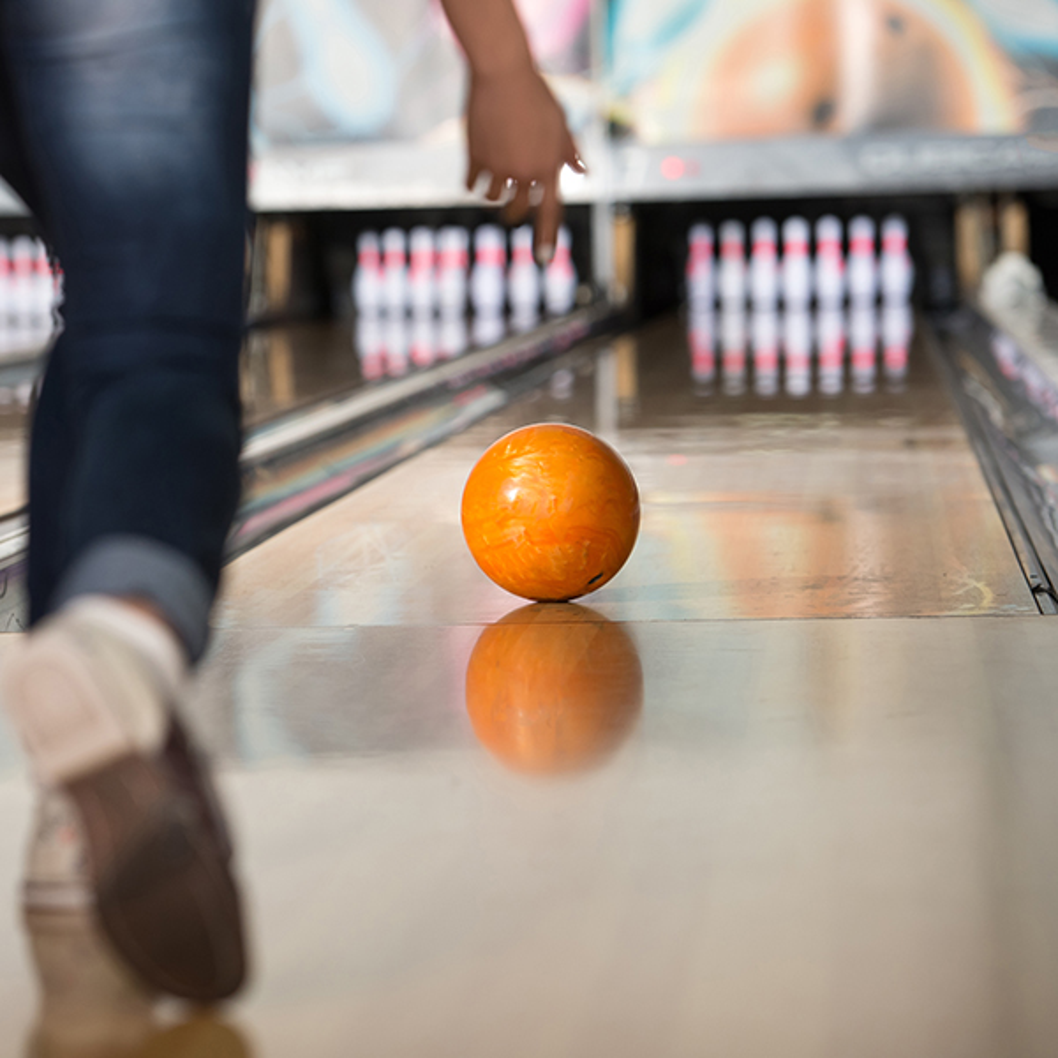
**Is the white sock or the bowling ball seen at x=551, y=512 the nearer one? Tell me briefly.**
The white sock, I think.

**Is the camera closer to the point at x=522, y=683 than to the point at x=126, y=321? Return a boolean.**
False

**depth of the point at x=972, y=841
(in meters) A rough figure will do. Tell me briefly.**
The point at x=972, y=841 sits about 2.4 m away.

**Quick one: depth of the point at x=207, y=117? (in meters) A rough figure will do. Tell me briefly.**
About 2.2 m from the camera.

**I want to know how far the bowling ball seen at x=551, y=512 is from the white sock seen at x=138, y=637. (in meters) A rough figure will do. Tell me briefly.**
approx 1.4 m

**Give me the direct distance from the point at x=972, y=841 to the point at x=522, y=683. (in meters) A rough figure will do. Tell me briefly.**
0.7 m or so.

